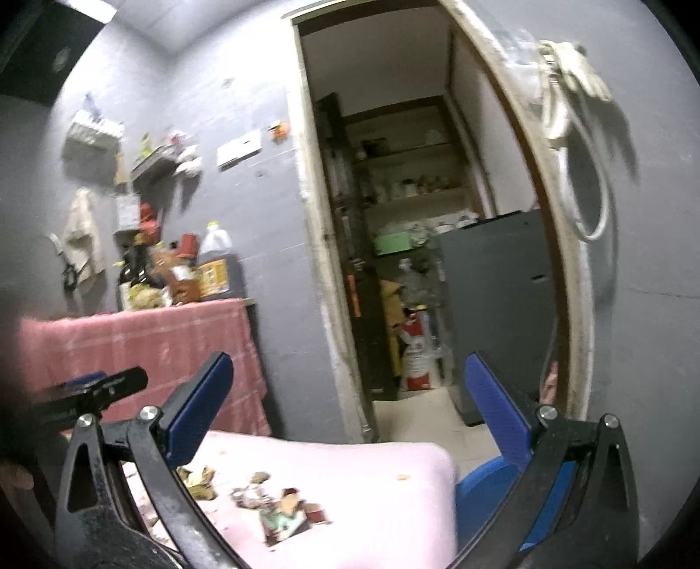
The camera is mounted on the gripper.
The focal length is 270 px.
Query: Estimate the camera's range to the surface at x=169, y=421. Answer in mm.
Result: I'd say 60 millimetres.
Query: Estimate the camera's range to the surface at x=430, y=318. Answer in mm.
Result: I'd say 1556 millimetres.
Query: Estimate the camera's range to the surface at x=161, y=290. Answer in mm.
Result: I'd say 656 millimetres.
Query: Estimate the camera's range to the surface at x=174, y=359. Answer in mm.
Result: I'd say 441 millimetres.
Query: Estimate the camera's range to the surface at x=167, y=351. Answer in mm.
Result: I'd say 429 millimetres.
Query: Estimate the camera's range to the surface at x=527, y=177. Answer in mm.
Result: I'd say 962 millimetres.
